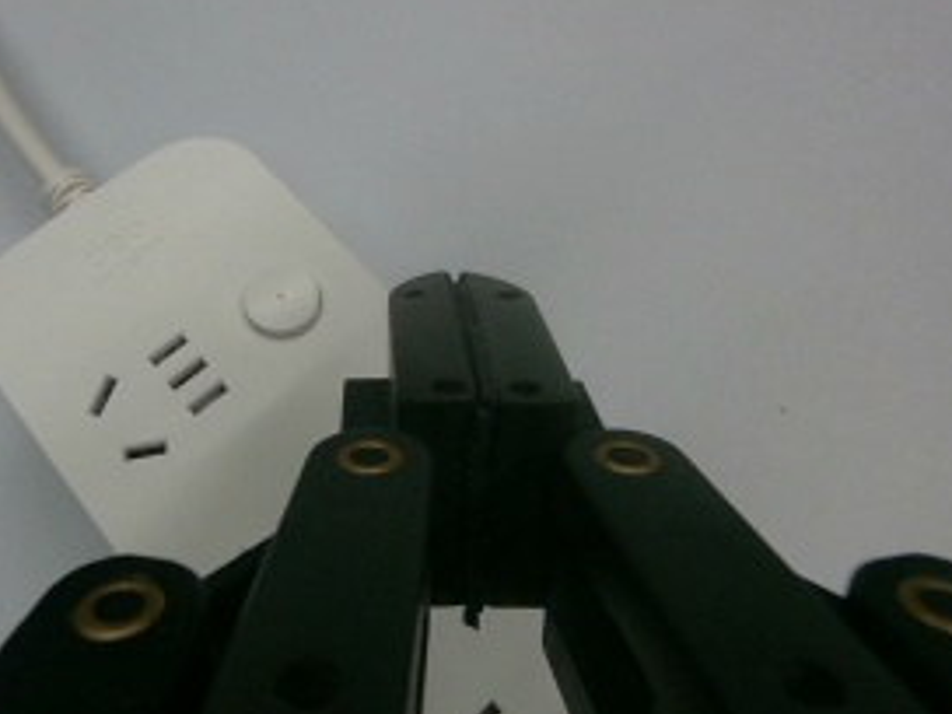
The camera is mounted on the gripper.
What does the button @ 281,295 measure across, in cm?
1.4 cm
